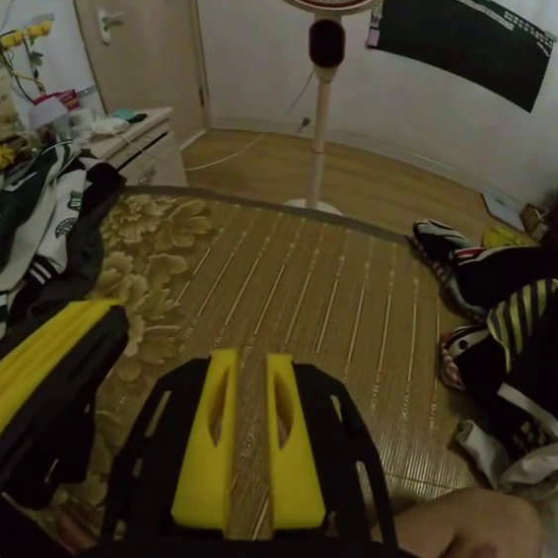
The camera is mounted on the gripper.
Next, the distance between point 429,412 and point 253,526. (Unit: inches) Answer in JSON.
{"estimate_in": 15.0}
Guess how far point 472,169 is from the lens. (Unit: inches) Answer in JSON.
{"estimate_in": 90.0}
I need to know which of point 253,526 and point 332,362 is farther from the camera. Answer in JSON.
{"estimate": "point 332,362"}
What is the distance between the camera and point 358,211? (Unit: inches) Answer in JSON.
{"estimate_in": 72.4}
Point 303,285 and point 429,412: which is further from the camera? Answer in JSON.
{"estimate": "point 303,285"}
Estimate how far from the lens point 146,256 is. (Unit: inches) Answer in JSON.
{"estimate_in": 26.5}
